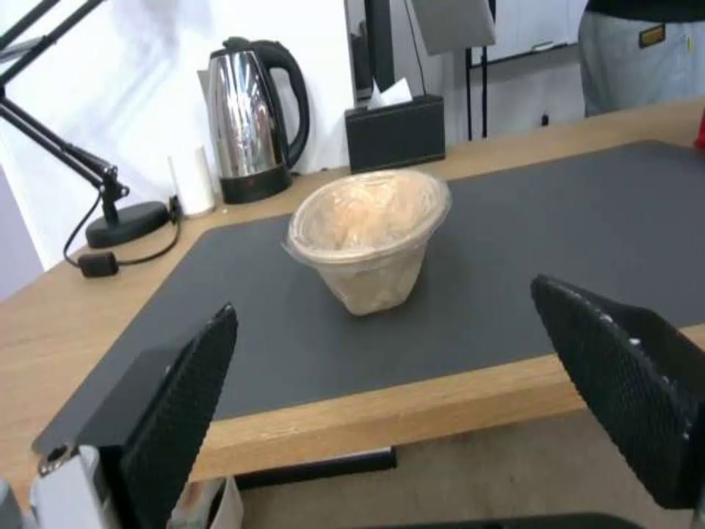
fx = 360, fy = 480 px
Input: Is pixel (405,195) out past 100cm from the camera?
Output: no
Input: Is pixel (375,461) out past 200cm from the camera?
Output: no
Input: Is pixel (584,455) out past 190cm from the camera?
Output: no
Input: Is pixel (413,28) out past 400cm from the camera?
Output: no
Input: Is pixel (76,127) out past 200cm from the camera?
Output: no
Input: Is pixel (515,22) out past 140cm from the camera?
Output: yes
